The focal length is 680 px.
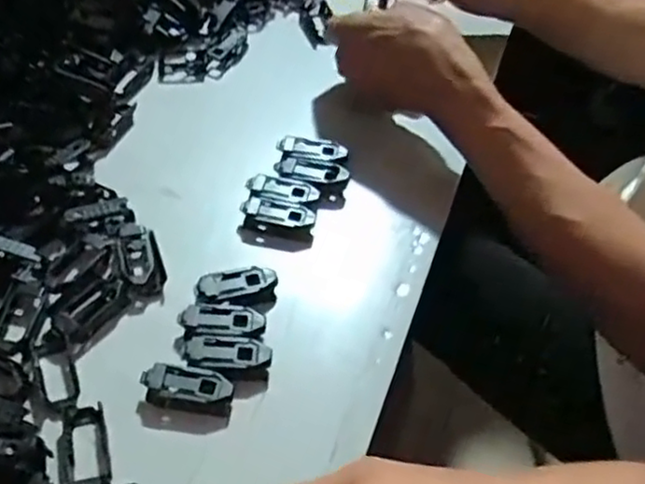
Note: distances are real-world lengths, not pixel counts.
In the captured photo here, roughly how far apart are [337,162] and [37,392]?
0.838 ft

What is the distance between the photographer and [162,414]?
0.361 m

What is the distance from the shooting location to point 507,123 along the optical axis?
454mm

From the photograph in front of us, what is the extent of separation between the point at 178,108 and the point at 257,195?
0.130 m

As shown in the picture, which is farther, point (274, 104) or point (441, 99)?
point (274, 104)

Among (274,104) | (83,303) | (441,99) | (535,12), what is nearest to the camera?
(83,303)

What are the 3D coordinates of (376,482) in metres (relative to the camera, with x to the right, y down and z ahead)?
(0.018, 0.084, 0.235)

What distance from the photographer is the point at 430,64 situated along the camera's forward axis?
1.554ft

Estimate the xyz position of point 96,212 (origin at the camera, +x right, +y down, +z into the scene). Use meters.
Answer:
(-0.145, -0.018, 0.427)

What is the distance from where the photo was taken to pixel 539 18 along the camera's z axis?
626 mm

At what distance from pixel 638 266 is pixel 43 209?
0.365 metres

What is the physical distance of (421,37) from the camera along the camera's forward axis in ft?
1.553

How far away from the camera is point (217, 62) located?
1.867 feet

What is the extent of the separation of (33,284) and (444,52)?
300mm

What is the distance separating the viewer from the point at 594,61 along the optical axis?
0.664 m

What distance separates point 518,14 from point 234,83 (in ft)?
0.828

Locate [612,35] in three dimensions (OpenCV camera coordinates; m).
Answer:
(0.247, -0.175, 0.637)

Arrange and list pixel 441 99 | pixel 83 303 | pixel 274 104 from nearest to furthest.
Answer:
1. pixel 83 303
2. pixel 441 99
3. pixel 274 104

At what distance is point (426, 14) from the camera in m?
0.479

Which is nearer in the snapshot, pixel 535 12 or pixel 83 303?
pixel 83 303

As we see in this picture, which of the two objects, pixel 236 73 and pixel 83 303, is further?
pixel 236 73

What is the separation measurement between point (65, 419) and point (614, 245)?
0.326m

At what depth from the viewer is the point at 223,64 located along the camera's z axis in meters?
0.571
